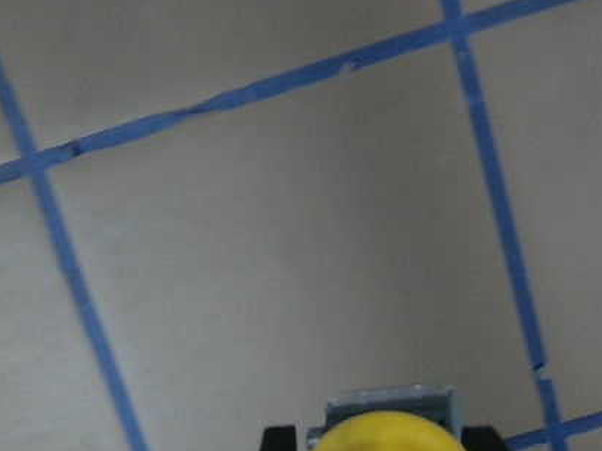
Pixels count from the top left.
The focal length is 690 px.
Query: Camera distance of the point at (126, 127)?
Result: It's 37.6 cm away.
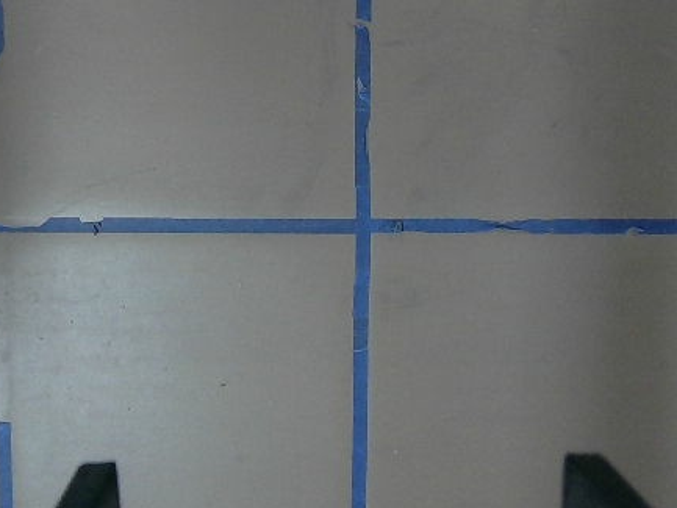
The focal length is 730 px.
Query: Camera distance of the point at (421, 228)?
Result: It's 49.1 cm away.
